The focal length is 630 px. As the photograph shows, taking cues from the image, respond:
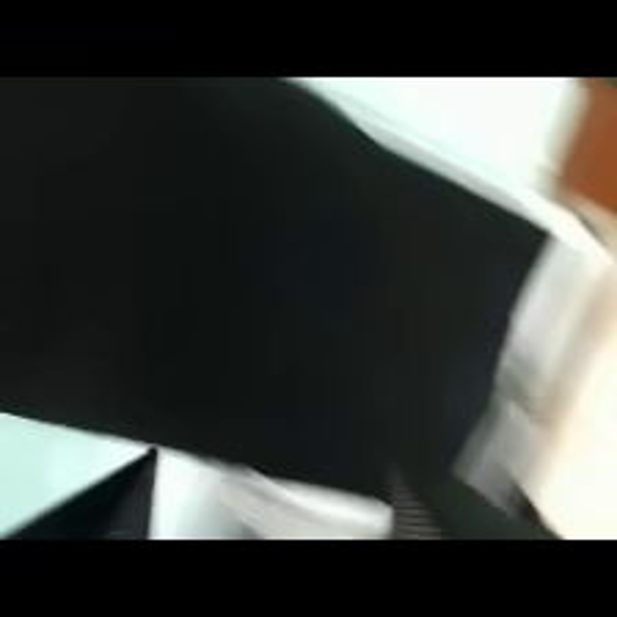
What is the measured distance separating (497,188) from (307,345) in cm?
14.6

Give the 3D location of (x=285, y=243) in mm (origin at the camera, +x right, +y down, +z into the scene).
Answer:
(10, -57, 365)

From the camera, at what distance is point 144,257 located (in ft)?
1.167

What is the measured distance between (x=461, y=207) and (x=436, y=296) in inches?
2.14

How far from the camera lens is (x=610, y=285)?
15.82 inches

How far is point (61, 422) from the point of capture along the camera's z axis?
0.381 m

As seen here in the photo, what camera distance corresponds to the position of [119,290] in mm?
360

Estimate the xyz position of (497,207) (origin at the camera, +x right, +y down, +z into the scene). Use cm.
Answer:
(13.7, -8.1, 37.8)

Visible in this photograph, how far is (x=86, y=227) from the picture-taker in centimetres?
34.6

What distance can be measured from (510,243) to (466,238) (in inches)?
1.14

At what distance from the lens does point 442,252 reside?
381mm

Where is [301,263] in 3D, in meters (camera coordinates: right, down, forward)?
(0.020, -0.047, 0.370)

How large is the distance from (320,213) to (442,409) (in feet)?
0.503

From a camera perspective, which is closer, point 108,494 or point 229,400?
point 108,494

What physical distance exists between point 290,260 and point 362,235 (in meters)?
0.045

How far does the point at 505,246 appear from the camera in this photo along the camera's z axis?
15.18 inches

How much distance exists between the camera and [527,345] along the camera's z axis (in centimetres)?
40.9

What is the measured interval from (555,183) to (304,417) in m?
0.207

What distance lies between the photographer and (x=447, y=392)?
1.348 feet

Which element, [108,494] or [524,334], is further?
[524,334]
